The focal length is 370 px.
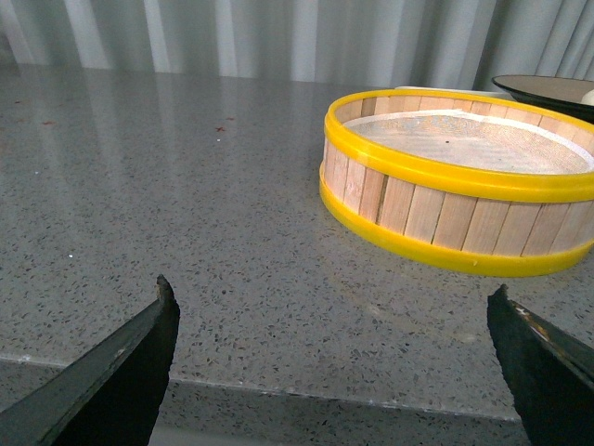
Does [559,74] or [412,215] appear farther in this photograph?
[559,74]

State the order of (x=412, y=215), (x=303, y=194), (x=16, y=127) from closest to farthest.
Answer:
1. (x=412, y=215)
2. (x=303, y=194)
3. (x=16, y=127)

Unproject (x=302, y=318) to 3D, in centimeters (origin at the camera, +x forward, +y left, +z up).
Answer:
(19.4, -0.3, -4.7)

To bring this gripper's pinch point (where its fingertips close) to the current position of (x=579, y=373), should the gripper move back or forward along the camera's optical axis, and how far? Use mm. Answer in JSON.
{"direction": "back", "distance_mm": 31}

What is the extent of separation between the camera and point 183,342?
17.8cm

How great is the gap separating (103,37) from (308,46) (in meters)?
0.416

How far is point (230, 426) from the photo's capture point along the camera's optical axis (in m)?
0.171

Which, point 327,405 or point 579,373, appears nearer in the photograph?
point 579,373

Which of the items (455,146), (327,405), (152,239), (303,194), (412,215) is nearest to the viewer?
(327,405)

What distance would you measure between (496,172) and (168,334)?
18.9 centimetres

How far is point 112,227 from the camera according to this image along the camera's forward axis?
262 millimetres

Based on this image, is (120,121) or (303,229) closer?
(303,229)

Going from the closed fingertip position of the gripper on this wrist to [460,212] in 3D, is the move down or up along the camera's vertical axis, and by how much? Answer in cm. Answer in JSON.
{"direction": "up", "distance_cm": 3.1}

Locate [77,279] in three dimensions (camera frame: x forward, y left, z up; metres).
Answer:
(0.213, 0.127, -0.030)

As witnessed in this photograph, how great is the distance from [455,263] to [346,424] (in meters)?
0.121

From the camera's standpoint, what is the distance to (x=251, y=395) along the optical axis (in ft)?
0.526

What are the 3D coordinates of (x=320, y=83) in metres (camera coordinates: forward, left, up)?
(0.761, -0.050, 0.299)

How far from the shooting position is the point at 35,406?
0.202 feet

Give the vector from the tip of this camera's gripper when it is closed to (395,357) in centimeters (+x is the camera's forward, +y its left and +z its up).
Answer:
(7.4, -3.8, -4.0)

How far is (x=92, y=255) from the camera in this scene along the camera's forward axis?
23.2cm

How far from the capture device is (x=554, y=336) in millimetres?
80

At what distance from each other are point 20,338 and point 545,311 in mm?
274

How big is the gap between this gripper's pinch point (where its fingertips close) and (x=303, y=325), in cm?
9.3

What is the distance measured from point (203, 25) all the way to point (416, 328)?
0.742 meters

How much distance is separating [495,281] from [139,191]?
0.903 feet

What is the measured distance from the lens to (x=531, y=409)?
0.084 metres

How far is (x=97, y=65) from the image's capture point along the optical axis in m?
0.768
